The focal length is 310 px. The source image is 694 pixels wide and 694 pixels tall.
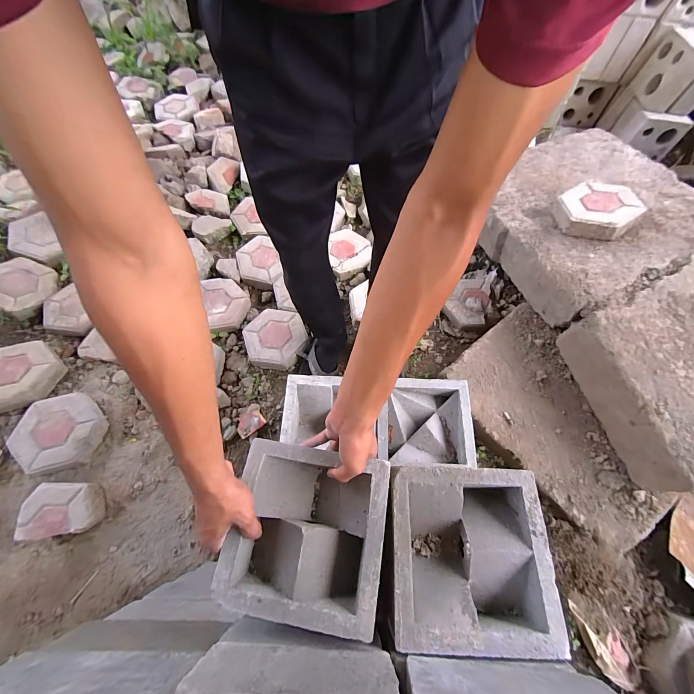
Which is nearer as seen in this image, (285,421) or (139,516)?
(285,421)

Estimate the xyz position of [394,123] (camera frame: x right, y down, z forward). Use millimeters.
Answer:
(64, -303, 426)

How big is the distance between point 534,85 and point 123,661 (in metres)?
0.63

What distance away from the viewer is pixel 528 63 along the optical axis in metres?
0.18

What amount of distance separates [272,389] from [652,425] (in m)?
0.97

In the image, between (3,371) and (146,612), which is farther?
(3,371)

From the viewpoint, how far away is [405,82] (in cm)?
39.9

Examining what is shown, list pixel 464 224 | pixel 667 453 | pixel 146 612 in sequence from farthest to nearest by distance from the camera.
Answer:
pixel 667 453 > pixel 146 612 > pixel 464 224

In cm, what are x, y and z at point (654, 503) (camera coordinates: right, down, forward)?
(74.4, 37.8, 75.8)

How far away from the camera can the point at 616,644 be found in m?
0.71

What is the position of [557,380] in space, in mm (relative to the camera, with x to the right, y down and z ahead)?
(609, 97, 907)

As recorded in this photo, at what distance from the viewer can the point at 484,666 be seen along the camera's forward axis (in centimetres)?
33.8

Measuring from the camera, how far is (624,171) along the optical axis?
105.7 cm

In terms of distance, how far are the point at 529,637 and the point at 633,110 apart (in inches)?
74.44

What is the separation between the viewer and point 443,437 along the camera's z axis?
0.69 metres

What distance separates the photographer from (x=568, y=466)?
0.81m

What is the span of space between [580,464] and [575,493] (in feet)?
0.24

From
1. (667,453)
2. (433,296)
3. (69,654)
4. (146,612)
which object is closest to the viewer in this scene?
(433,296)

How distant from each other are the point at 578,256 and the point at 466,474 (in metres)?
0.81

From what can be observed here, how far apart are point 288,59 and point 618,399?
3.082 feet

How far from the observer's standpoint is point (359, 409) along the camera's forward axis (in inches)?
14.84

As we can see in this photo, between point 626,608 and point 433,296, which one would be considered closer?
point 433,296

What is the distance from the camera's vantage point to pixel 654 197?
3.195 feet
